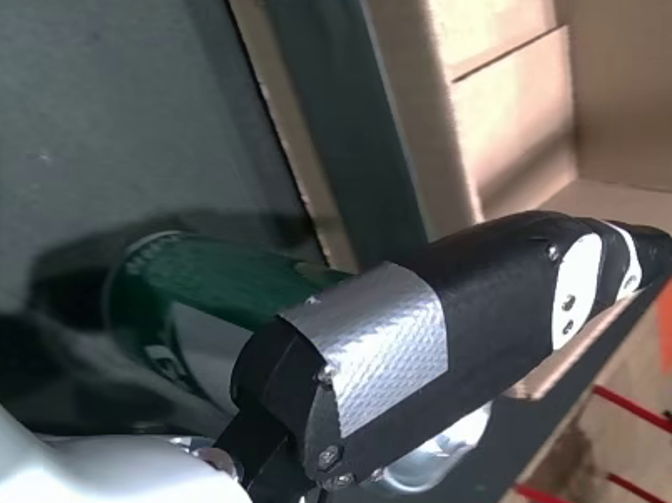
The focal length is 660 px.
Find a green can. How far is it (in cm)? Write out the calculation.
Pixel: (186, 299)
Endpoints: (168, 377), (246, 247)
Apparent size = sqrt((246 - 168)**2 + (377 - 247)**2) = 152 px
Real size ~ 4.6 cm
Distance = focal length * real size / apparent size = 660 * 4.6 / 152 = 20.0 cm
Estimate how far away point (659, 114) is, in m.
0.342
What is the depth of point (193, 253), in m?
0.204
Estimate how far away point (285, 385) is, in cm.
9.6
